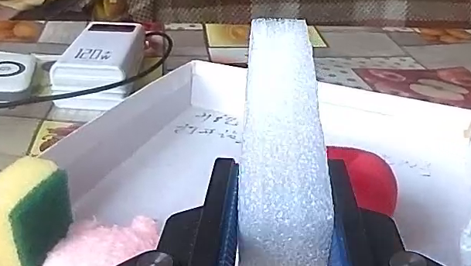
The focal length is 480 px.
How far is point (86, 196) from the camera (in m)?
0.268
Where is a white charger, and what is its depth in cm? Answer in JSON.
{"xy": [1, 78], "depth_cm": 38.6}
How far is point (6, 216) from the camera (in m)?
0.160
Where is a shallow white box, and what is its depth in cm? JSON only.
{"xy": [407, 109], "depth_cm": 36.3}
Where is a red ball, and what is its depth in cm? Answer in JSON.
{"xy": [364, 171], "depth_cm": 24.5}
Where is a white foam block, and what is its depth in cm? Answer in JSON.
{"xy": [283, 167], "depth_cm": 10.6}
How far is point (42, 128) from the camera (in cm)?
34.4
